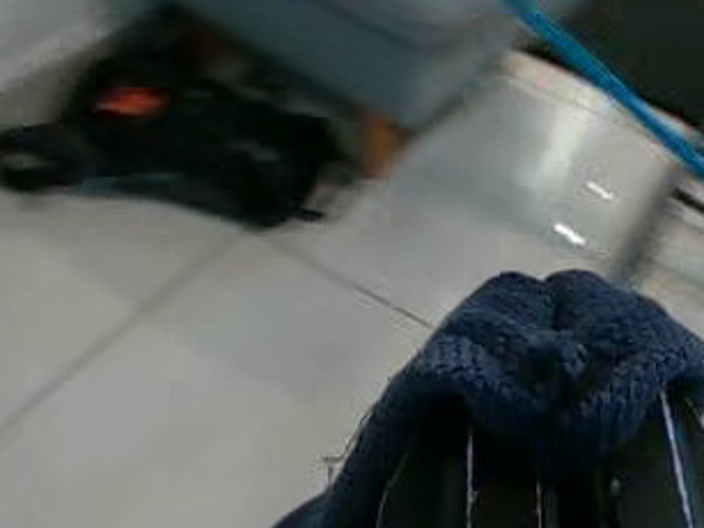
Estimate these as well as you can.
- From the camera, how far is the cloth located at (x=558, y=359)? Tell me briefly.
- 0.082 m or so.
- Would you say the surface at (x=537, y=446) lies more than 0.04 m from where the camera is? Write 1 for yes and 0 for no.
- 1
- Of the surface at (x=517, y=336) and the surface at (x=647, y=274), which is a longer way from the camera? Tell me briefly.
- I think the surface at (x=647, y=274).
- Estimate depth: the surface at (x=663, y=363). Tell me briefly.
- Maybe 0.085 m.
- How far back from the lens is the surface at (x=544, y=384)? Tell me briefly.
- I'd say 0.081 m.
- Depth to the surface at (x=482, y=430), please. Tell me briefly.
- Estimated at 0.083 m.
